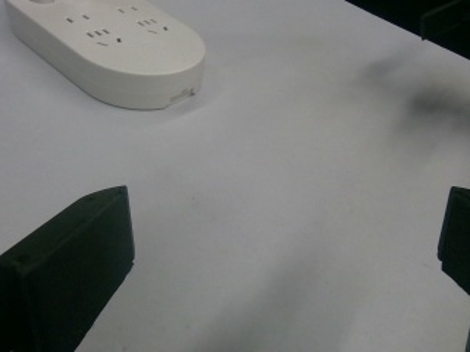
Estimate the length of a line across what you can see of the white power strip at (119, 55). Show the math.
Real span ≈ 12.2 cm
Edge pixels: (40, 55), (204, 55)
Span in pixels = 204 - 40 = 164 px
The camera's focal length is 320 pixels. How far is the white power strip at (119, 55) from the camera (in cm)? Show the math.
Depth = focal length × real span / span in pixels = 320 × 12.2 / 164 = 23.8 cm
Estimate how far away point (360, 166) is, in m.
0.251
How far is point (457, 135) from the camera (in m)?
0.323
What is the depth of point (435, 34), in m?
0.313
